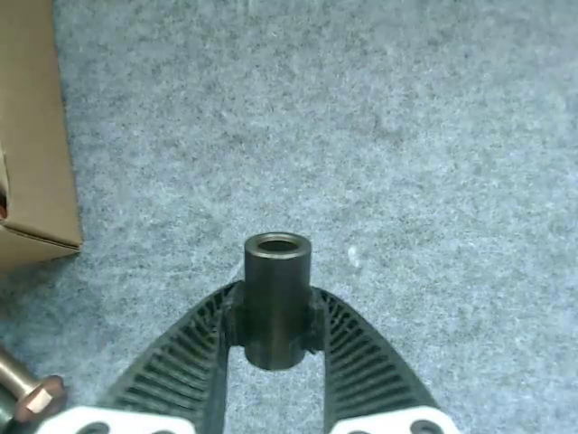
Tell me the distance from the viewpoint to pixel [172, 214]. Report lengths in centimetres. 19.3
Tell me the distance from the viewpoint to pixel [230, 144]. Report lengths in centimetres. 19.9
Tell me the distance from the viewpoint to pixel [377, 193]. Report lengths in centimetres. 19.0
